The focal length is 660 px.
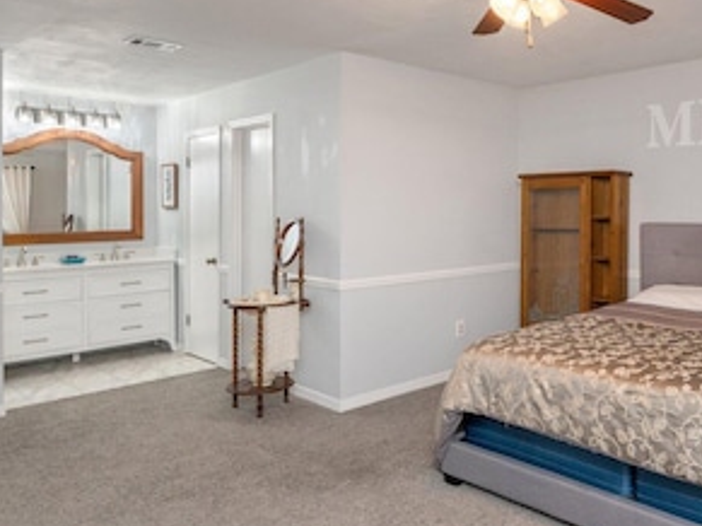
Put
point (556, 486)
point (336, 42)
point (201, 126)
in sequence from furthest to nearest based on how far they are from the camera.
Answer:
1. point (201, 126)
2. point (336, 42)
3. point (556, 486)

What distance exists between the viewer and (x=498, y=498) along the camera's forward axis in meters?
3.14

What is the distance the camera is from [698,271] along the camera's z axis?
425 cm

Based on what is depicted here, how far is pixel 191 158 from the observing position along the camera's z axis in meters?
6.50

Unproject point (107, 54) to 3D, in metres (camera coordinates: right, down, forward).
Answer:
(-1.57, -1.42, 4.87)

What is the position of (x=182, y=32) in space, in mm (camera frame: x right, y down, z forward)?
(-953, -1386, 4205)

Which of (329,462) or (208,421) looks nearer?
(329,462)

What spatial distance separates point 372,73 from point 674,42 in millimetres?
2060

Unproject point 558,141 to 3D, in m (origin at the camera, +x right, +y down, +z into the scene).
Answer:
(1.76, -1.04, 5.32)

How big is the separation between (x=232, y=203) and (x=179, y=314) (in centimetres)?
150

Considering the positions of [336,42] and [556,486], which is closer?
[556,486]

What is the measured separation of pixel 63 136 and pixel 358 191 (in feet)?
10.8

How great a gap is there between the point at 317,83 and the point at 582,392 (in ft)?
9.95

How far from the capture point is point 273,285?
5235 millimetres

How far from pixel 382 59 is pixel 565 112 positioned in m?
1.67

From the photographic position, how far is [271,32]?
161 inches

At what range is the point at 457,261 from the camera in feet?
17.3

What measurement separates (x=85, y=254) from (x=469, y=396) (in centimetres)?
482

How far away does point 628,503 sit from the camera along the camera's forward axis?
251cm

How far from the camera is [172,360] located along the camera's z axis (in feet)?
21.5

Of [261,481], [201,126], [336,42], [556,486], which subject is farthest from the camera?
[201,126]

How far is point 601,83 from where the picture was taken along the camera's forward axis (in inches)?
194

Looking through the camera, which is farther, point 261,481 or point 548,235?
point 548,235
